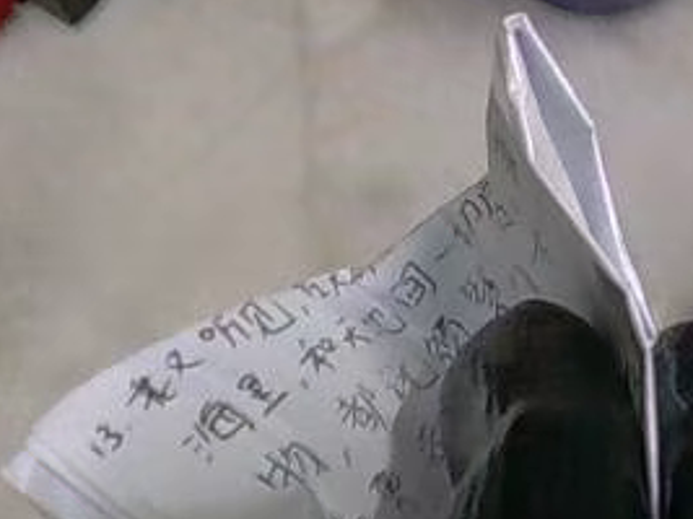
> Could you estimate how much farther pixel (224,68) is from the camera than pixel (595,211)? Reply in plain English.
Pixel (224,68) sits 28.6 inches further back.
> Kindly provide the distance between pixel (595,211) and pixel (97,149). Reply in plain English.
29.1 inches or so.
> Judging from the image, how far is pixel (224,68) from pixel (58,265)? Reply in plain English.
They're about 7.5 inches apart.
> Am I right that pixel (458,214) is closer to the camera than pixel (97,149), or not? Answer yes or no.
yes
